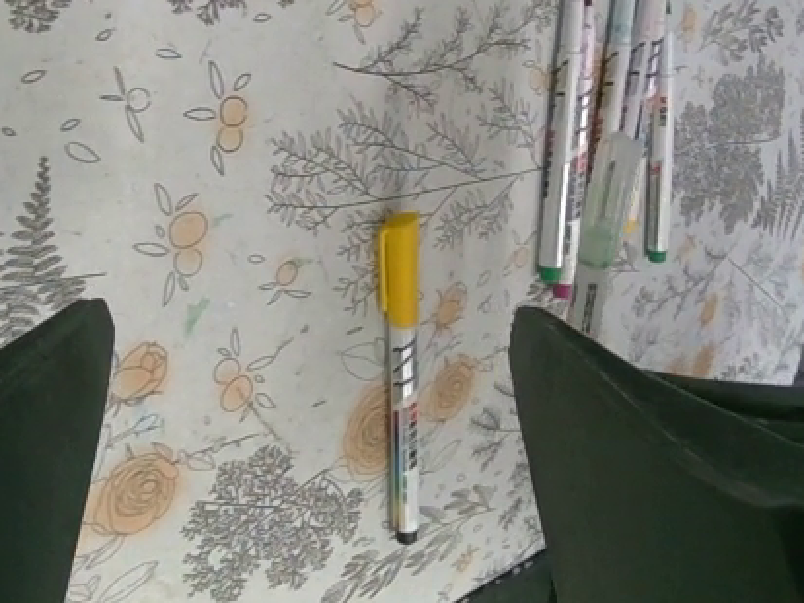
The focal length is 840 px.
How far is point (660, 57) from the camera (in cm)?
39.2
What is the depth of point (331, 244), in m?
0.283
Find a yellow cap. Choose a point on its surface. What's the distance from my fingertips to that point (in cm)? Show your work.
Where the fingertips would meet: pixel (315, 320), depth ≈ 14.9 cm
Yellow cap: pixel (400, 234), depth ≈ 29.2 cm
Ahead = object depth - fingertip depth = 29.2 - 14.9 = 14.3 cm
Right of the fingertips ≈ 2.7 cm
Down from the fingertips ≈ -1.2 cm
Distance = √(ahead² + right² + down²) = √(14.3² + 2.7² + (-1.2)²) = 14.6 cm
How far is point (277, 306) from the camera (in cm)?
27.3
